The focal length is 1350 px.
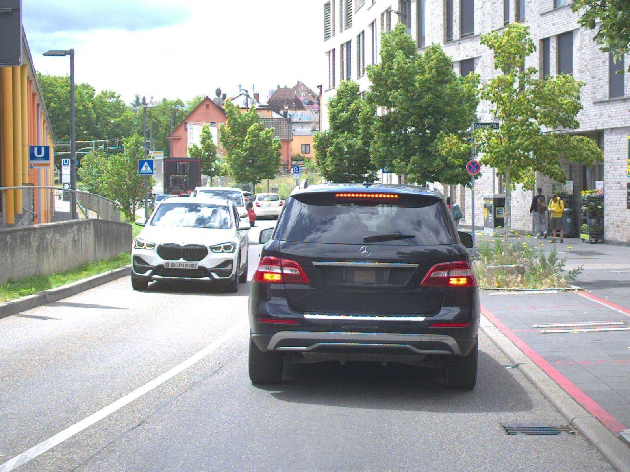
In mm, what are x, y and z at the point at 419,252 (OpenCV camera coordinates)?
(804, 125, 10333)

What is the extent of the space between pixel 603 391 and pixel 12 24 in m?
13.2

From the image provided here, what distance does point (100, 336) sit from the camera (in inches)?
605

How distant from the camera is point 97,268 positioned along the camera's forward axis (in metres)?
26.2

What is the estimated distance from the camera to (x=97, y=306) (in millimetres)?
19375

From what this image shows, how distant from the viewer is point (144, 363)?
13.0 metres

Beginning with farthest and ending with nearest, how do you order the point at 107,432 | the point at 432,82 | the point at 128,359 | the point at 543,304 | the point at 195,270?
the point at 432,82 → the point at 195,270 → the point at 543,304 → the point at 128,359 → the point at 107,432

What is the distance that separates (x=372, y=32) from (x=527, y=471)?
70229mm

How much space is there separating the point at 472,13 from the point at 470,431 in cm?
4865

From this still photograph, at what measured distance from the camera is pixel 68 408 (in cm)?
1016

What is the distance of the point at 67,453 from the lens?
331 inches

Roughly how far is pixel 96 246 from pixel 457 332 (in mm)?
17898

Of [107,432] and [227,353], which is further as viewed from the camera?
[227,353]

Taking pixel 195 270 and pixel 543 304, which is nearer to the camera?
pixel 543 304

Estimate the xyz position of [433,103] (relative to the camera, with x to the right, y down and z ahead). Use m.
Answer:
(3.37, -3.75, 38.31)

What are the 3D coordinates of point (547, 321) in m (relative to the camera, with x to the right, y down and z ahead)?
(2.98, 1.09, 17.26)

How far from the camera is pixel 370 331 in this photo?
10.2 metres

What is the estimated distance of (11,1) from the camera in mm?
21340

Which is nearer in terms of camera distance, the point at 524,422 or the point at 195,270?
the point at 524,422

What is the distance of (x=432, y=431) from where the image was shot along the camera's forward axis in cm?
947

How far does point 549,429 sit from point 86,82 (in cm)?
2045

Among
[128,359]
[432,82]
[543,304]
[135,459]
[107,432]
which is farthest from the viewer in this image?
[432,82]

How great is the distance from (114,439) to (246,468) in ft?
4.43
